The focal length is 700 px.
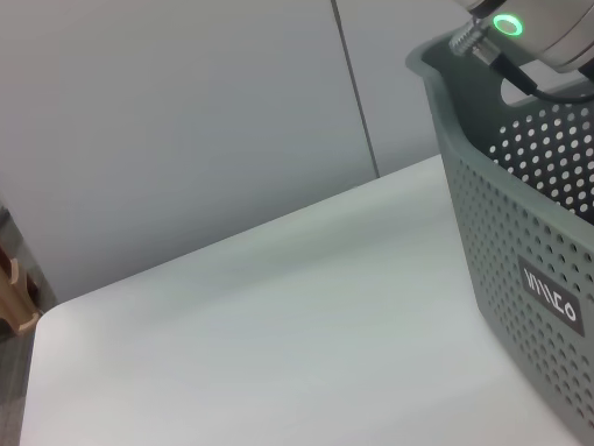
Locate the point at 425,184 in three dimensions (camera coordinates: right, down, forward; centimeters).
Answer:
(13.0, -3.9, 71.6)

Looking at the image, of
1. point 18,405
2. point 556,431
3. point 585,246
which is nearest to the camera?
point 585,246

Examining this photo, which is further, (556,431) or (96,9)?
(96,9)

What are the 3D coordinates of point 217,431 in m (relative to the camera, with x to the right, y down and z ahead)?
(-0.055, 0.143, 0.480)

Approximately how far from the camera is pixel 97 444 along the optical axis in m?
0.508

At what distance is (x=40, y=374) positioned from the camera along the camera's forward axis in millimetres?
618

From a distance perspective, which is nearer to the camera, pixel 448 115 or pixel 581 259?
pixel 581 259

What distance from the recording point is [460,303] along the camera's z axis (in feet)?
1.712

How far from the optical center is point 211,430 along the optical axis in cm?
48.1

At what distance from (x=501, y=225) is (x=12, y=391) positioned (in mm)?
1951

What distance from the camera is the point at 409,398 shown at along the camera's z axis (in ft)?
1.475

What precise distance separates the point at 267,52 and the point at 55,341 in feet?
1.147

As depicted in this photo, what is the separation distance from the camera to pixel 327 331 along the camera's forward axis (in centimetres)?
54.3

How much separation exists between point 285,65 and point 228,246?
194mm

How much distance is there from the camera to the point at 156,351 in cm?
59.3

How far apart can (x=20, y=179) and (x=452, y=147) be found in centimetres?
50.0

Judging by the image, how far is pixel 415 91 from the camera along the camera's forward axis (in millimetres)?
766

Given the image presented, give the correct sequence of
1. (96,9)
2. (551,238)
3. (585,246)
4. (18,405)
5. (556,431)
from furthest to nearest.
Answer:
(18,405)
(96,9)
(556,431)
(551,238)
(585,246)

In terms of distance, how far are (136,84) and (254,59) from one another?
0.120 meters

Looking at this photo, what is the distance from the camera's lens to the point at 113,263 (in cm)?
77.7

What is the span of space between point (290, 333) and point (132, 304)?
0.201 meters

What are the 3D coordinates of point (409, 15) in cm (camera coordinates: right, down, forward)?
(11.4, -21.1, 73.3)

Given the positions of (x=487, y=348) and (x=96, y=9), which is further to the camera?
(x=96, y=9)
